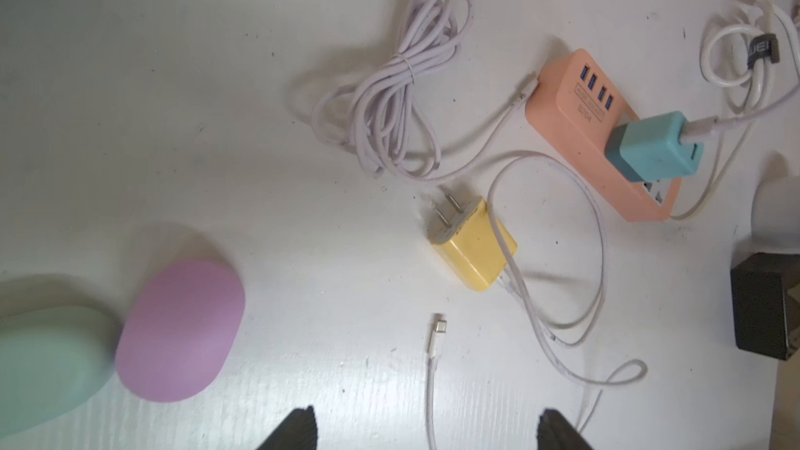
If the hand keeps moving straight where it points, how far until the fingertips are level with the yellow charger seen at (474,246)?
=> 5 inches
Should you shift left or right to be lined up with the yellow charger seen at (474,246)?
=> right
